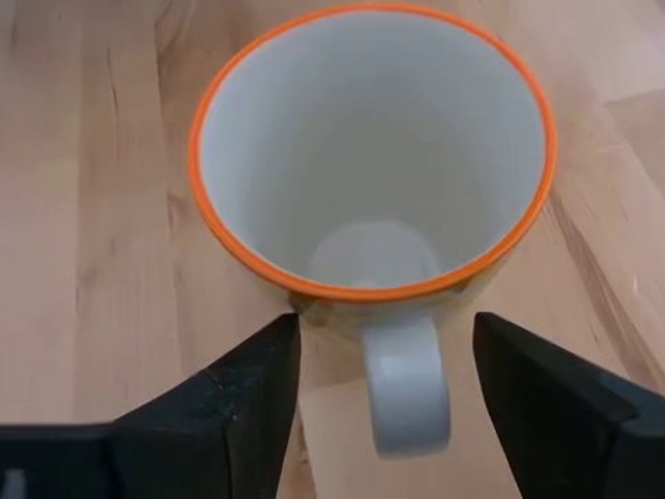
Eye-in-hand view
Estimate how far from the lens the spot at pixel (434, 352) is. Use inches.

3.7

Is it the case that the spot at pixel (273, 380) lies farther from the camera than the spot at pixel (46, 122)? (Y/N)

N

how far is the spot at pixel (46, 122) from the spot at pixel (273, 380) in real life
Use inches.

10.3

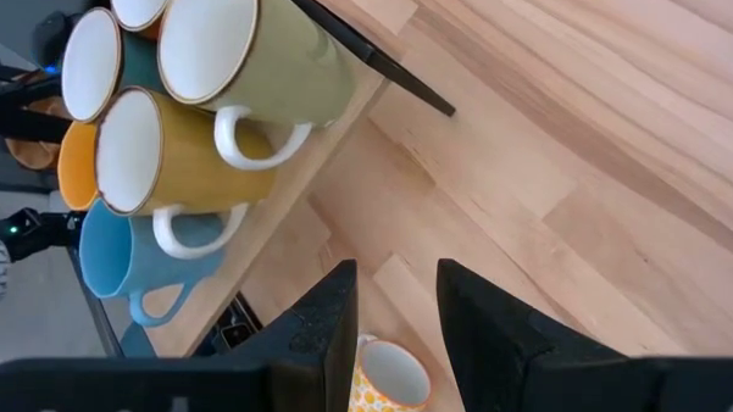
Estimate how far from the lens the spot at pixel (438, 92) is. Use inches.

17.7

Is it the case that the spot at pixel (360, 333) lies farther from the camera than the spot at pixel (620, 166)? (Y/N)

Y

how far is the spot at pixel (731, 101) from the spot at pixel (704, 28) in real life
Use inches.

2.7

